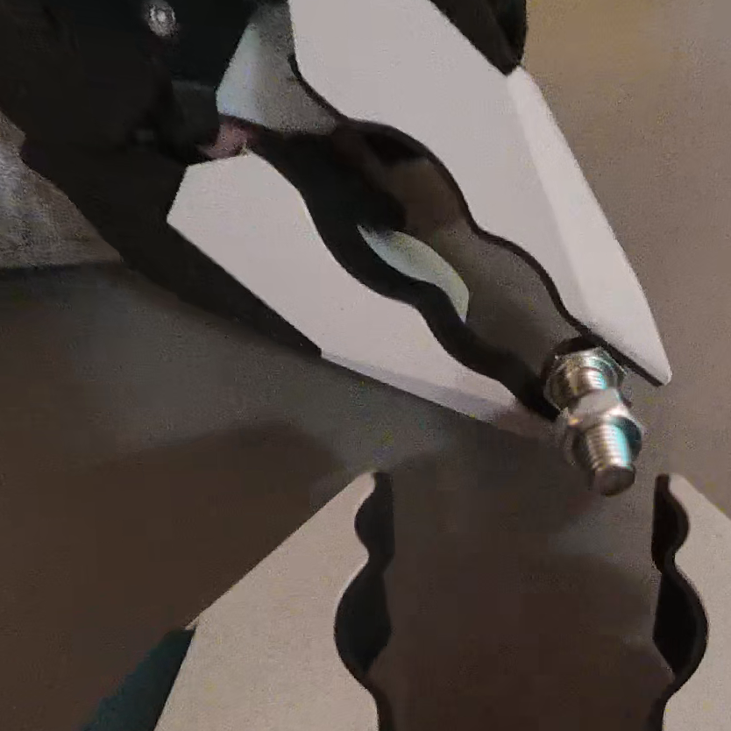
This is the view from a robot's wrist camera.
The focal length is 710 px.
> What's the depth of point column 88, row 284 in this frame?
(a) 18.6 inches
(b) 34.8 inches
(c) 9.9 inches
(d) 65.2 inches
c
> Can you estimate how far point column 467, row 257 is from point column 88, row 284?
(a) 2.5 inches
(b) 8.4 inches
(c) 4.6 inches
c
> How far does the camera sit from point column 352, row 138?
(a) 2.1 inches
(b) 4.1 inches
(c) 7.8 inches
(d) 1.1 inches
c
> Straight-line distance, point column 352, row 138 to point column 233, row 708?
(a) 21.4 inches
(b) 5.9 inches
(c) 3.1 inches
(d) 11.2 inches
b
